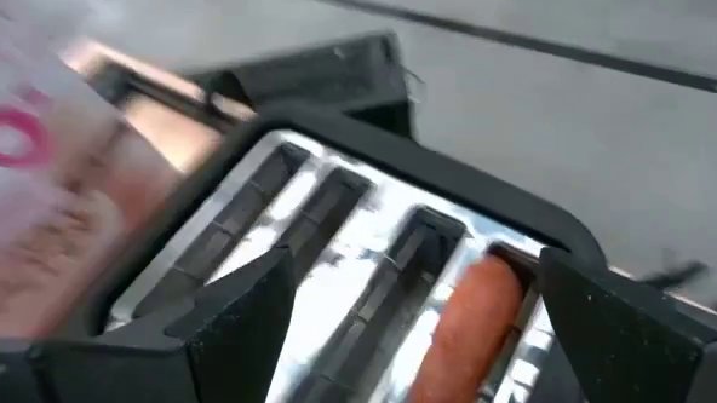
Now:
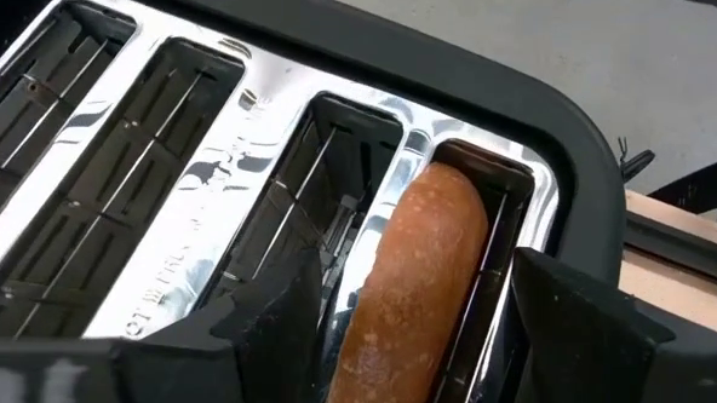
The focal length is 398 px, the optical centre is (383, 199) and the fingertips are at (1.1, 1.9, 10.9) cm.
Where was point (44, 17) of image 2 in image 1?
[270, 151]
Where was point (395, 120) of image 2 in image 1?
[463, 224]
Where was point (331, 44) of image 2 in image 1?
[426, 175]
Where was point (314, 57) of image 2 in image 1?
[415, 182]
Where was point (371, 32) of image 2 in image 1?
[450, 168]
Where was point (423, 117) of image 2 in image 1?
[480, 224]
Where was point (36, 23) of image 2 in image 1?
[266, 154]
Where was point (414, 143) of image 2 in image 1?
[474, 240]
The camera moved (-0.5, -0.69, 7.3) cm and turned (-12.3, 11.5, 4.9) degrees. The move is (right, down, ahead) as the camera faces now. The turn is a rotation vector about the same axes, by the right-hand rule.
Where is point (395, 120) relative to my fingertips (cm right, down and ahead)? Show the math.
In image 1: (463, 224)
Lens distortion: small, but the shift is too small to rely on once the turn is undone
Estimated depth ≈ 11.8 cm
Right of the camera = (x - centre x) * depth / focal length = (395 - 383) * 11.8 / 398 = 0.4 cm
Down from the camera = (y - centre y) * depth / focal length = (120 - 199) * 11.8 / 398 = -2.3 cm
Offset = (right, down, depth) - fingertips = (0.4, -2.3, 11.8) - (1.1, 1.9, 10.9) = (-0.7, -4.2, 0.9) cm
Between the fingers? no
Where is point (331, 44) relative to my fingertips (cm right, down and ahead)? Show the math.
In image 1: (426, 175)
Lens distortion: small
With the camera's turn undone = (426, 175) rotated by (12.3, -11.5, -4.9) degrees = (340, 86)
Parallax in y = 86 - 44 = 42 px
Pixels from centre = 86 - 199 = -113 px
Depth = (focal length * move down - pixels from centre * move ahead) / parallax = (398 * (-0.69) - (-113) * 7.3) / 42 = (-274.62 - (-824.9)) / 42 = 550.28 / 42 = 13.1 cm
Right of the camera = (x - centre x) * depth / focal length = (331 - 383) * 13.1 / 398 = -1.7 cm
Down from the camera = (y - centre y) * depth / focal length = (44 - 199) * 13.1 / 398 = -5.1 cm
Offset = (right, down, depth) - fingertips = (-1.7, -5.1, 13.1) - (1.1, 1.9, 10.9) = (-2.8, -7.0, 2.2) cm
Between the fingers? no
